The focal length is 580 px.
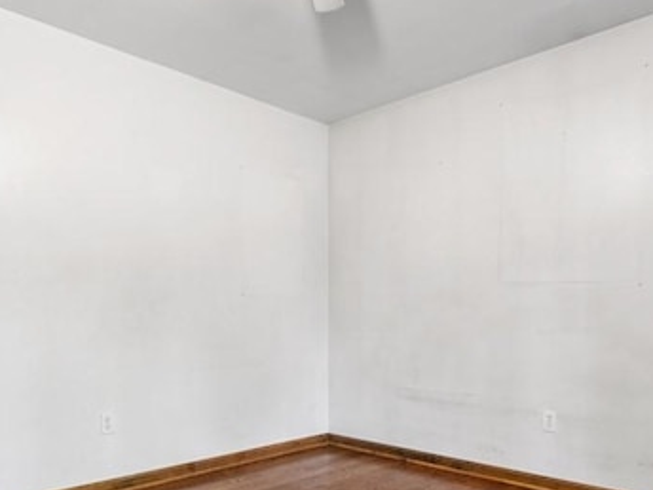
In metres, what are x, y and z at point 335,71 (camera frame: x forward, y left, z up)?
(3.68, -0.06, 1.02)

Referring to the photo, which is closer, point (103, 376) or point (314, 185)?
point (103, 376)

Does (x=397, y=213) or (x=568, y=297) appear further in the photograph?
(x=397, y=213)

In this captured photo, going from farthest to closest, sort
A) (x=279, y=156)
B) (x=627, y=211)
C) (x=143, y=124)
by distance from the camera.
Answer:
1. (x=279, y=156)
2. (x=143, y=124)
3. (x=627, y=211)

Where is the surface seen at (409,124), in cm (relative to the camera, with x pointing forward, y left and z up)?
(411, -57, 80)

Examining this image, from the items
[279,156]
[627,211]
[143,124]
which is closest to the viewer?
[627,211]

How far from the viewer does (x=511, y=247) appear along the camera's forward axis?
3451 mm

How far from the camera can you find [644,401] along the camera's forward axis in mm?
2807

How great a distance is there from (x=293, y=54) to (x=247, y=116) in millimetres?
771

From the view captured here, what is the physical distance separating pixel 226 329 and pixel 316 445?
119 centimetres

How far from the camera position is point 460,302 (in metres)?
3.67

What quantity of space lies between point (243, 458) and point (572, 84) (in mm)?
3033

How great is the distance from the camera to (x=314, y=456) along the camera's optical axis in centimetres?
396

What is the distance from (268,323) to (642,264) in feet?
7.80

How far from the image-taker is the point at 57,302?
10.1 ft

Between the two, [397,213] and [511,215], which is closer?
[511,215]

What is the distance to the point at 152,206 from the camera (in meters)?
3.53

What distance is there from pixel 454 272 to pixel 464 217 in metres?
0.35

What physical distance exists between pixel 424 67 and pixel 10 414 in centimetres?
297

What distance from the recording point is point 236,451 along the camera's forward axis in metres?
3.76

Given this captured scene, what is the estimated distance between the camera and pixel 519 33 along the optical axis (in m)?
3.21

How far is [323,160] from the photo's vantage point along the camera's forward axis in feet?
15.2

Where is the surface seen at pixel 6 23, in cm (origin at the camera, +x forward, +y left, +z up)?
(307, 155, 105)
